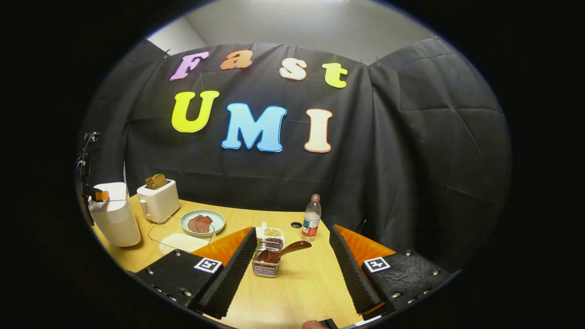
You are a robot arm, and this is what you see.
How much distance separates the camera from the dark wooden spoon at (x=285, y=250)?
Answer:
about 31.5 centimetres
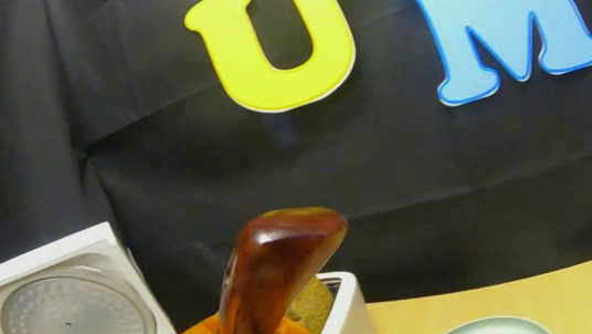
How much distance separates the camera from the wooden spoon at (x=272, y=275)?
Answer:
about 8.5 centimetres
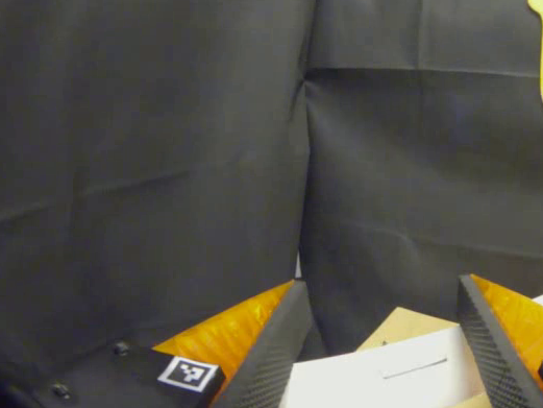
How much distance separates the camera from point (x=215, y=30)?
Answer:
about 61.3 centimetres
